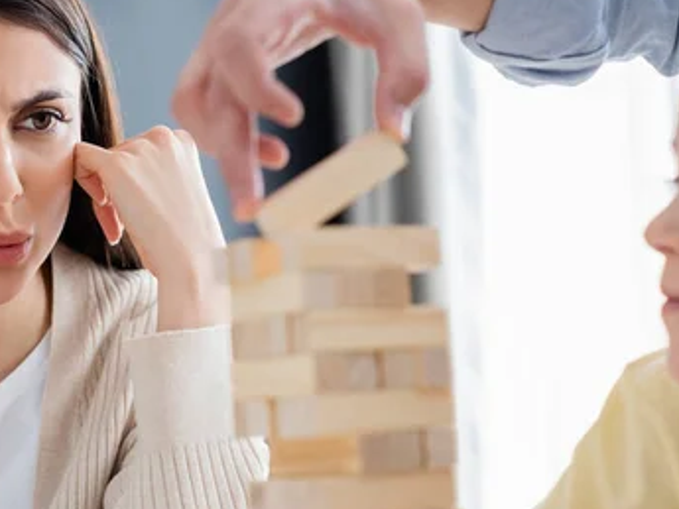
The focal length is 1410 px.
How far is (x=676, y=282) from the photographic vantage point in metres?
0.86

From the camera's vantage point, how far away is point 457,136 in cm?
290

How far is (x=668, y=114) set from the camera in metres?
2.45

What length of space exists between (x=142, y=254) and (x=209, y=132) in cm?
72

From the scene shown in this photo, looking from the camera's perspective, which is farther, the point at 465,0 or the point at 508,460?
the point at 508,460

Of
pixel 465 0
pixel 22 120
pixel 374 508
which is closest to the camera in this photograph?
pixel 374 508

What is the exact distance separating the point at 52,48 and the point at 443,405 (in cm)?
89

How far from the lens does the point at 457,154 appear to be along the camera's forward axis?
2897 mm

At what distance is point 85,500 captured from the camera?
4.71 feet

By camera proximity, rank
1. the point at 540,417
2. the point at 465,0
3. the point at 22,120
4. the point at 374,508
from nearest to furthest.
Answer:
the point at 374,508 < the point at 465,0 < the point at 22,120 < the point at 540,417

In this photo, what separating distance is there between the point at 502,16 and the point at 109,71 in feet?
2.12

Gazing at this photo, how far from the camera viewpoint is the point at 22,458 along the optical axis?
1526 millimetres

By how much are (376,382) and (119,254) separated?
38.4 inches

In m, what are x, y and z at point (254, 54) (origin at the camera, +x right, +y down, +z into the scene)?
(-0.04, -0.11, 0.73)

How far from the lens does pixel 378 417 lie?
0.70m

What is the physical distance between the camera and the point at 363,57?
3.10 m

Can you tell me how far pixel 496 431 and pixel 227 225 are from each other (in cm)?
71

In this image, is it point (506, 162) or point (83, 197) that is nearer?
point (83, 197)

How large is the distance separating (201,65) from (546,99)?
1984mm

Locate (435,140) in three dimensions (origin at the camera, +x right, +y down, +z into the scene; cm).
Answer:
(20, -24, 294)

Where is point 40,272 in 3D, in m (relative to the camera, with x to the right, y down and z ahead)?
(-0.34, 0.02, 1.60)

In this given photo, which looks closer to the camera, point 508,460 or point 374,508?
point 374,508

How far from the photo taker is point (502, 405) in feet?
9.16
